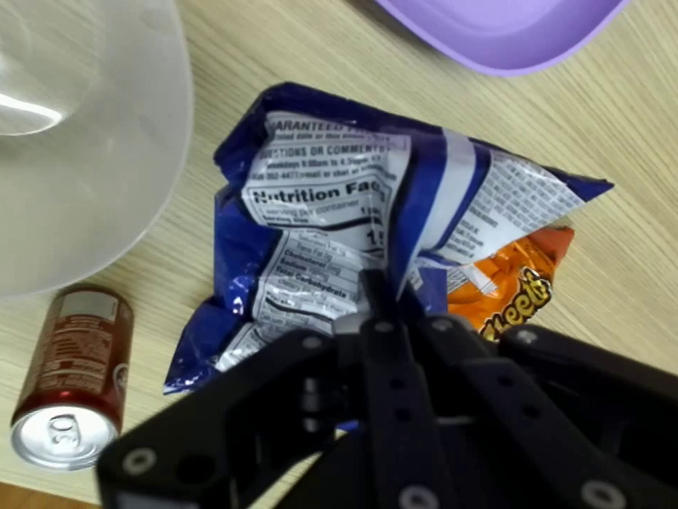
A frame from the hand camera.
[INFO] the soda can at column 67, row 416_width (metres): 0.055
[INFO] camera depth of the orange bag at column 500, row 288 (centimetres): 34.8
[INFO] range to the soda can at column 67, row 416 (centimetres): 26.9
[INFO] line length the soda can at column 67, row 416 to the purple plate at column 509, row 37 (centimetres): 32.3
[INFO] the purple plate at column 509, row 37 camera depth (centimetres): 30.0
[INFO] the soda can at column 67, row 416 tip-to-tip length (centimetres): 11.0
